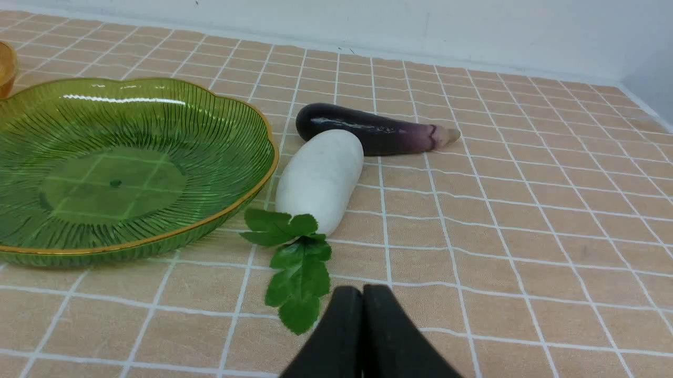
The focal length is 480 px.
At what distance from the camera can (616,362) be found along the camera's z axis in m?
0.301

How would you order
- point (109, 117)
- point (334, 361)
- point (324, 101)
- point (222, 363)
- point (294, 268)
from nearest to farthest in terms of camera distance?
point (334, 361) < point (222, 363) < point (294, 268) < point (109, 117) < point (324, 101)

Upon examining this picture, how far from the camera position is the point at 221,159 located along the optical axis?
423mm

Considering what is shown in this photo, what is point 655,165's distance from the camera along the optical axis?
1.765 feet

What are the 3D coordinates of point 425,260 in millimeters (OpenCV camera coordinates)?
(59, 47, 355)

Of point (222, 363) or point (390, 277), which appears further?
point (390, 277)

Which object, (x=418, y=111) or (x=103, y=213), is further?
(x=418, y=111)

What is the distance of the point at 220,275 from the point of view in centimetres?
31.5

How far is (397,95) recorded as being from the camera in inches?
24.35

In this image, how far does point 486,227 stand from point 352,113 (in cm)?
16.3

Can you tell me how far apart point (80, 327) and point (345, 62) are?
526mm

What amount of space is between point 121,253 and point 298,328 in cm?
11.3

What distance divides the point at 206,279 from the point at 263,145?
0.134 metres

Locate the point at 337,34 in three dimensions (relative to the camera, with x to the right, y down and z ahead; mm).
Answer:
(-14, -252, 740)

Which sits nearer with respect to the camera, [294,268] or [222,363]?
[222,363]

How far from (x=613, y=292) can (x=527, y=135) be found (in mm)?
255

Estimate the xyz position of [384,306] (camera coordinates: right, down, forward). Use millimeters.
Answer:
(8, 23, 102)

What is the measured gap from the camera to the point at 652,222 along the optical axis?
439mm

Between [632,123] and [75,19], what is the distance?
79.5 cm

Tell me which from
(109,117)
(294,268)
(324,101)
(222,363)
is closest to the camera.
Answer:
(222,363)

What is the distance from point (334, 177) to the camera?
1.122 feet

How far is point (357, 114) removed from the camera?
0.457m

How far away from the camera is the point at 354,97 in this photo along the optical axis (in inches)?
23.38
